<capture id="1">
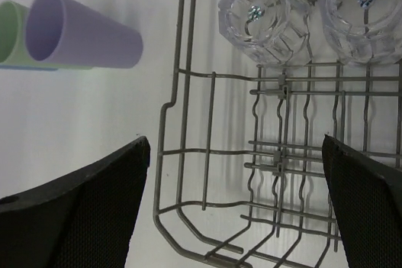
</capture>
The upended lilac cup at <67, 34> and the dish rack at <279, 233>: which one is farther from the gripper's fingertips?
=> The upended lilac cup.
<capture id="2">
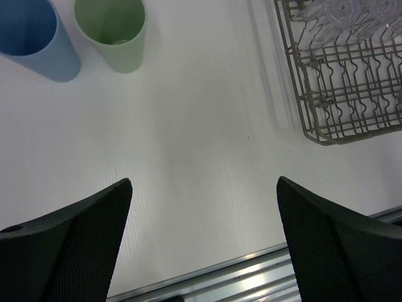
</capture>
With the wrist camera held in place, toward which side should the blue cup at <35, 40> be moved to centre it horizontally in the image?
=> Right.
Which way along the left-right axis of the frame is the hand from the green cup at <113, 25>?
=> Right.
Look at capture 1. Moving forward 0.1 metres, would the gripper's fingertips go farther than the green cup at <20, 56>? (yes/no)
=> No.
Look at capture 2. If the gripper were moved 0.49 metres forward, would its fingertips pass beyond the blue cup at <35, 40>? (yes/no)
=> Yes.
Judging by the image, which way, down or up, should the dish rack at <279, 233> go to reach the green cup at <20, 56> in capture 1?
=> Up.
